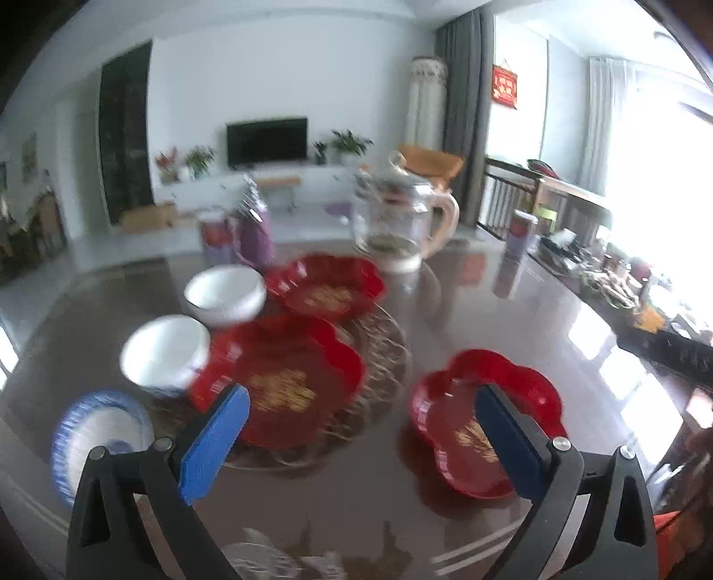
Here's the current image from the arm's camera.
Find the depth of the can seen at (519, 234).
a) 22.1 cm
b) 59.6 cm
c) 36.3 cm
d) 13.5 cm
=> b)
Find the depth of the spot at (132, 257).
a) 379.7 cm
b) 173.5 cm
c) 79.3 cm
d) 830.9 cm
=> b)
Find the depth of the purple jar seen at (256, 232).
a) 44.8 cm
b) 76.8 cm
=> a)
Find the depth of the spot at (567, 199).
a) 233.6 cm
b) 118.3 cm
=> a)
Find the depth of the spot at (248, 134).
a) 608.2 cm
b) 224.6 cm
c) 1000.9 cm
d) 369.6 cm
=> b)
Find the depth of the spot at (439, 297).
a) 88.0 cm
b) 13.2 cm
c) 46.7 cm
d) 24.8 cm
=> c)
